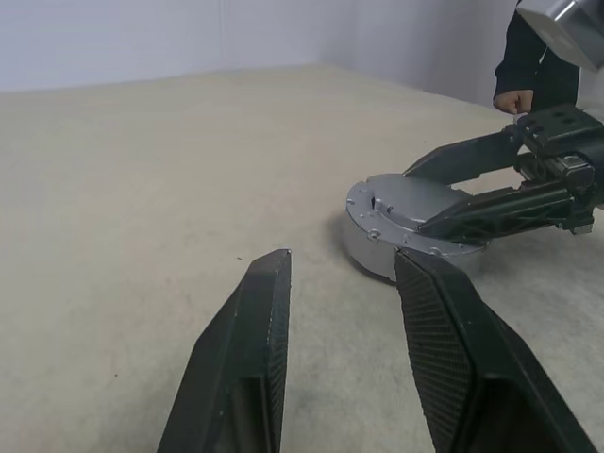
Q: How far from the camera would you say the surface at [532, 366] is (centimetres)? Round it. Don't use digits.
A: six centimetres
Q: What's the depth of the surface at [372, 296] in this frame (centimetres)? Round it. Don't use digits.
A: twenty-one centimetres
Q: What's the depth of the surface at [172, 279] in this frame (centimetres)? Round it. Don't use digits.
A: twenty-one centimetres
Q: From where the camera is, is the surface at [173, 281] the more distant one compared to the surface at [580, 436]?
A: yes
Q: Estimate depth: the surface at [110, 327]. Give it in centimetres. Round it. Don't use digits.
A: eighteen centimetres
